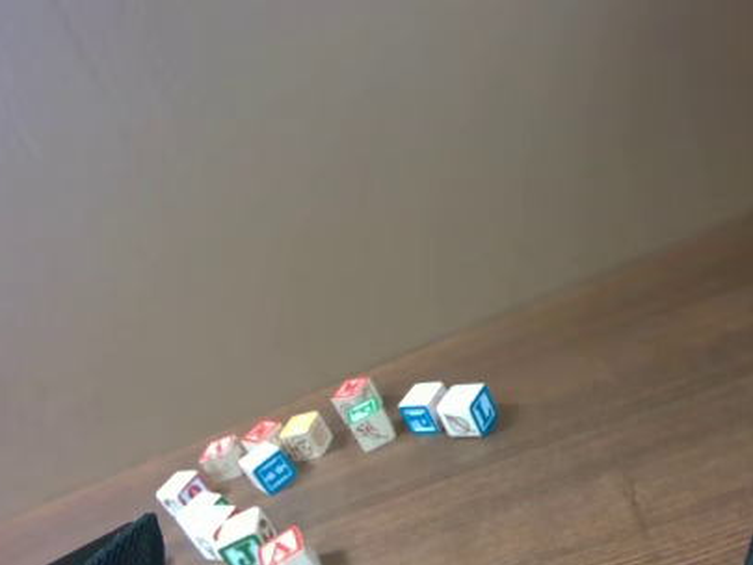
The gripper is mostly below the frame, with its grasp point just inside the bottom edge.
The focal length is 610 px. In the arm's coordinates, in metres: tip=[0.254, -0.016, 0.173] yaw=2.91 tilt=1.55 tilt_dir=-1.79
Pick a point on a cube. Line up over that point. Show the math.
Cube: pixel (465, 406)
Going straight down, the gripper lands: below the picture
Error right in the picture ≈ -0.058 m
Error up in the picture ≈ 0.307 m
Picture right, in the arm's axes = (cos(yaw), sin(yaw)) = (cos(2.91), sin(2.91)) = (-0.973, 0.230)
Picture up, in the arm's axes = (-sin(yaw), cos(yaw)) = (-0.230, -0.973)
Move = error right · picture right + error up · picture up = -0.058 · (-0.973, 0.230) + 0.307 · (-0.230, -0.973) = (-0.014, -0.312) m
New position = tip + move = (0.254, -0.016) + (-0.014, -0.312) = (0.240, -0.328) m
Distance to move = √((-0.014)² + (-0.312)²) = 0.312 m
Lined up before moving (within 0.02 m)? 0.312 ≥ 0.02, so no
